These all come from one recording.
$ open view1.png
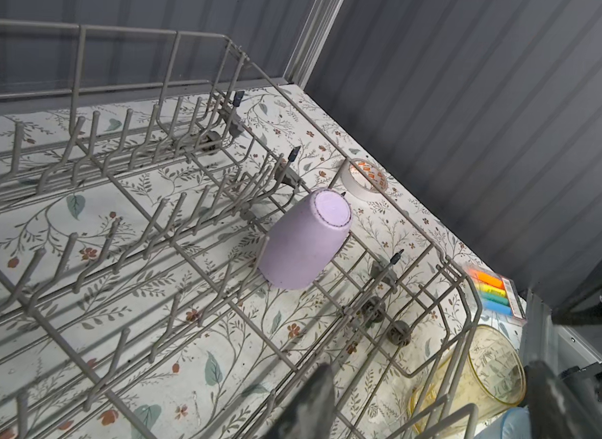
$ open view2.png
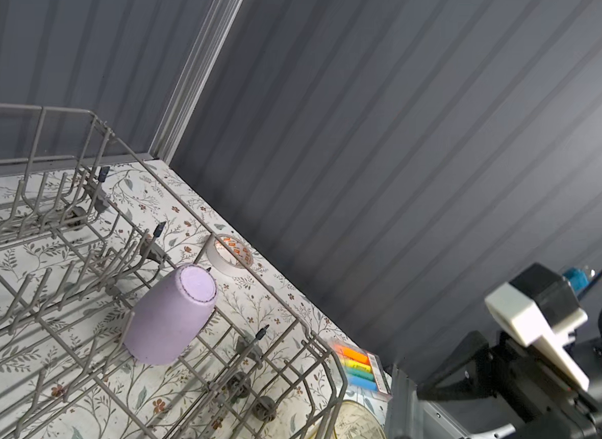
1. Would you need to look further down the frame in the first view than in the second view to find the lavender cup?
No
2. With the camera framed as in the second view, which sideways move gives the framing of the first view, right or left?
Left
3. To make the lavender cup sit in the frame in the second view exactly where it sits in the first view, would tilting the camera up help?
No
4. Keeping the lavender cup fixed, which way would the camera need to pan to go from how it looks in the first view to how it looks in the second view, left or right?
Right
